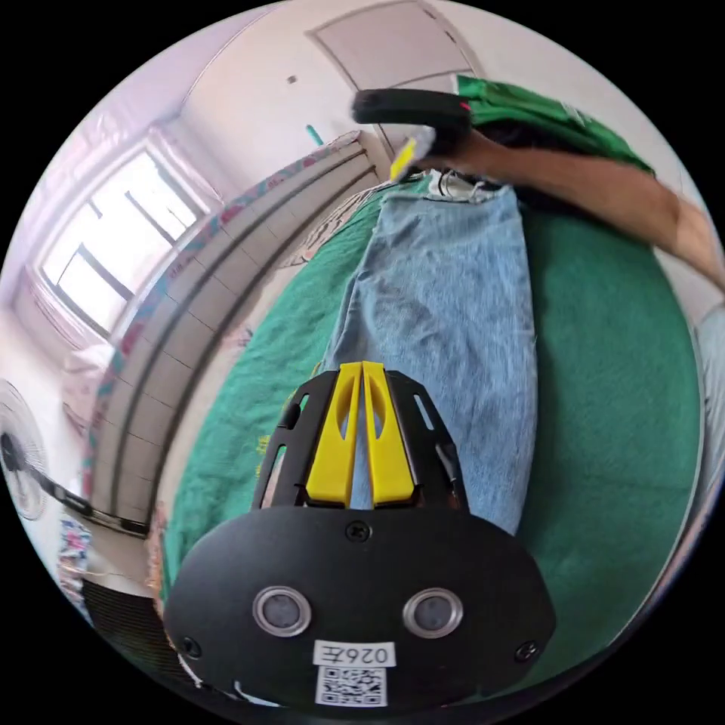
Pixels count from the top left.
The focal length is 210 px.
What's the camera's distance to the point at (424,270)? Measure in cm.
29 centimetres
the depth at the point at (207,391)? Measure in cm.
51 centimetres
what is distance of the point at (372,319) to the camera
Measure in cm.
29 centimetres
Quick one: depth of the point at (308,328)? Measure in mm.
383 millimetres
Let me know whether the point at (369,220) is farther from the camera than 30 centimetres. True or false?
true
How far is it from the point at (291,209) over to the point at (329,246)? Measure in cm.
103 centimetres
